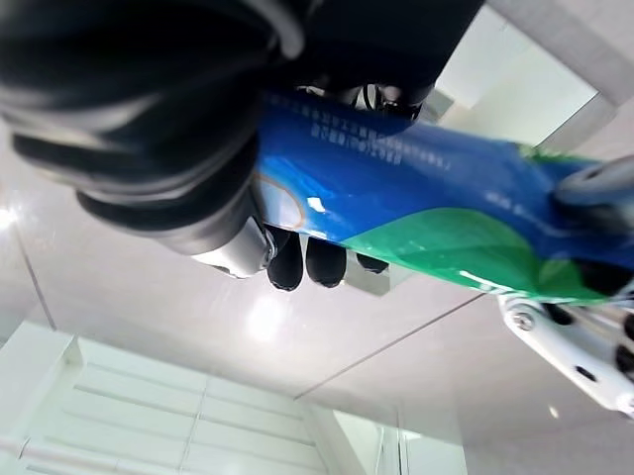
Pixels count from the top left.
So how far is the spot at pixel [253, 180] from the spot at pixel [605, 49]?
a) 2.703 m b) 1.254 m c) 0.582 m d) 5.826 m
c
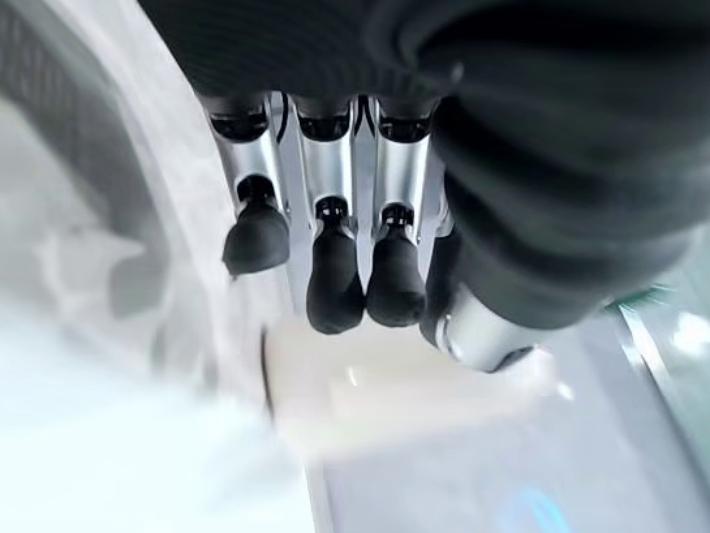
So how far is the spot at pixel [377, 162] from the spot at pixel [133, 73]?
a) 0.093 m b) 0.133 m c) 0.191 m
a
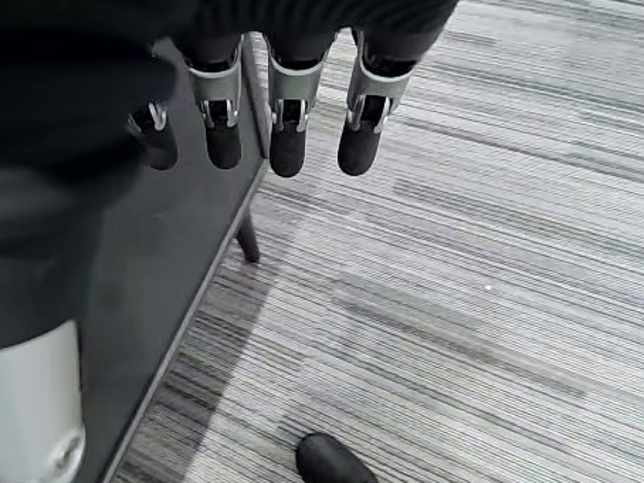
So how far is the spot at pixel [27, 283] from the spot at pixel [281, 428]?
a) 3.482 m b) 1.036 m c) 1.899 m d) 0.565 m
d
